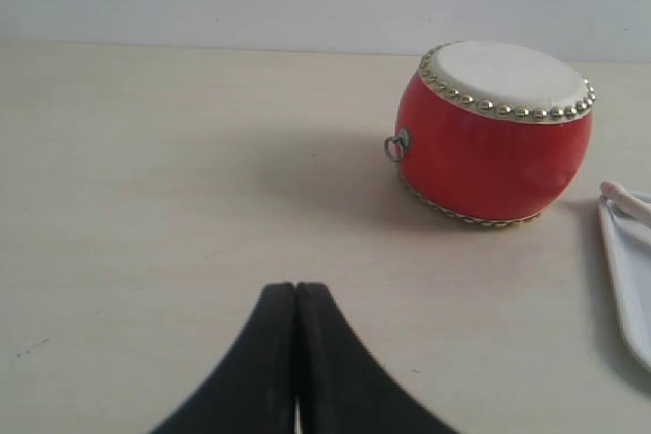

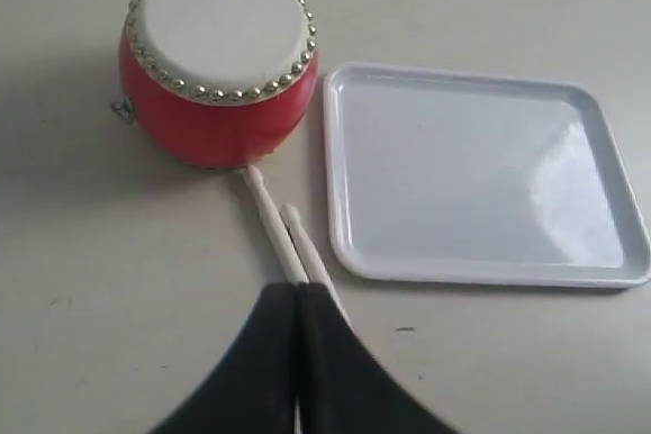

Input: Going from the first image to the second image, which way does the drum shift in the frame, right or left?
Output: Left
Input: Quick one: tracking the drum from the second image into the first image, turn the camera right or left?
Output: Right
